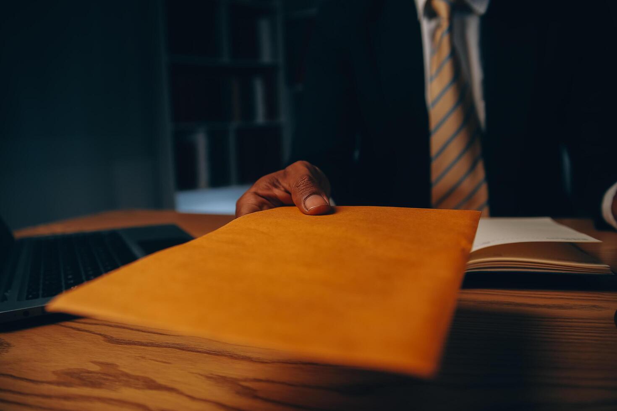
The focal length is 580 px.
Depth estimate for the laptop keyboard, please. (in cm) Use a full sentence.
The image puts the laptop keyboard at a depth of 65.7 centimetres.
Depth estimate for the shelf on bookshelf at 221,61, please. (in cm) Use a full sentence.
The image puts the shelf on bookshelf at 221,61 at a depth of 216.2 centimetres.
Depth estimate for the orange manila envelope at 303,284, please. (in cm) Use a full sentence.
The image puts the orange manila envelope at 303,284 at a depth of 34.7 centimetres.
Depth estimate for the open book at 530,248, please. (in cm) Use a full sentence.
The image puts the open book at 530,248 at a depth of 59.2 centimetres.
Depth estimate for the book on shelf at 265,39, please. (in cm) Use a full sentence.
The image puts the book on shelf at 265,39 at a depth of 235.7 centimetres.
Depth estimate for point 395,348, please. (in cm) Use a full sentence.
The image puts point 395,348 at a depth of 30.1 centimetres.
